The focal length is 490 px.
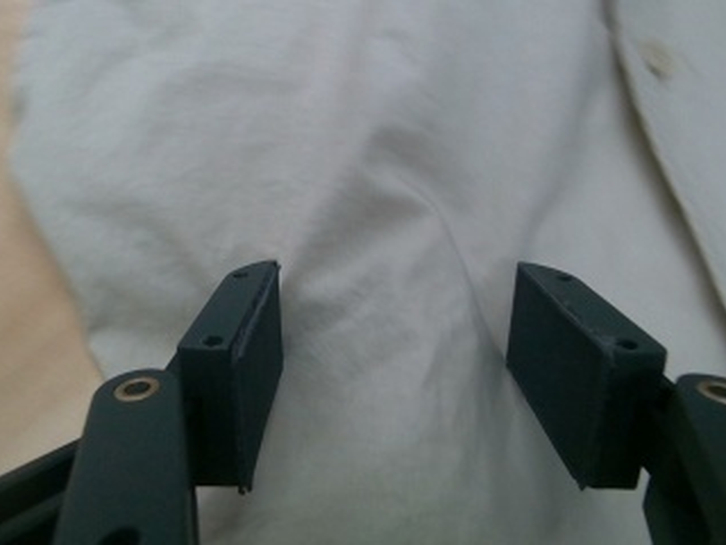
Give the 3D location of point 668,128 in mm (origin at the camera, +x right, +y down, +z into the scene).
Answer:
(90, -42, 146)

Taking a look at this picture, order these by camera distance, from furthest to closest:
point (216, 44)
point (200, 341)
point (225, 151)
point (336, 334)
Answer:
point (216, 44) > point (225, 151) > point (336, 334) > point (200, 341)

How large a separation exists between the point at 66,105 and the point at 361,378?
106 mm

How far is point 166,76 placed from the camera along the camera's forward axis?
134mm

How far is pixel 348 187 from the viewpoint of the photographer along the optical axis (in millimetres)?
113

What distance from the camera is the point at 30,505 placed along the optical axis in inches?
2.37

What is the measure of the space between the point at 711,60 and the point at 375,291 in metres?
0.15

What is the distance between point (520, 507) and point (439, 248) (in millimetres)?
53

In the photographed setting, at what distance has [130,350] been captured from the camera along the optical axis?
94mm

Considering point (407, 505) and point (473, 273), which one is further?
point (473, 273)

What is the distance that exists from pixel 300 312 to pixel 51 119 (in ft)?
0.28

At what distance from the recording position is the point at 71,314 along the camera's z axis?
106 millimetres

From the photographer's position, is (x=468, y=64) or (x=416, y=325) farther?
(x=468, y=64)

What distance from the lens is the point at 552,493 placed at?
8.8 centimetres

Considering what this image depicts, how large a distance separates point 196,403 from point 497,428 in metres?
0.06

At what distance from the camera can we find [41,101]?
0.424 ft

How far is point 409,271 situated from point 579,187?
5.9cm

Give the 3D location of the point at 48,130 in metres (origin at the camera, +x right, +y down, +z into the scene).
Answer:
(-0.079, -0.036, 0.122)

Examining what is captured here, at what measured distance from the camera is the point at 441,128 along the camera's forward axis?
131 millimetres

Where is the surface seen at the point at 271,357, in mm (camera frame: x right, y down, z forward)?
(-16, 15, 88)

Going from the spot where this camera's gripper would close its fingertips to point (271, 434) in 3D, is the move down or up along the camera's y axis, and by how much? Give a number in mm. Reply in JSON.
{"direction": "down", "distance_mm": 22}

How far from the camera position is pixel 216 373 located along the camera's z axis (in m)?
0.07

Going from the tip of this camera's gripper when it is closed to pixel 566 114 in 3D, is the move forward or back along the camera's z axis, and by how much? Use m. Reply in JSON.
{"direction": "forward", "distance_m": 0.031}

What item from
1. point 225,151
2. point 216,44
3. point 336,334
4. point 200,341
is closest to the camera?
point 200,341

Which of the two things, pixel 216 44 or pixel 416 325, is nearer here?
pixel 416 325

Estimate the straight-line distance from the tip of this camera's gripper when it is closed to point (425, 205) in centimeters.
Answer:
2.4

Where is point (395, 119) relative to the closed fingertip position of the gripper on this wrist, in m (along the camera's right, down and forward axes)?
(0.000, -0.047, 0.014)
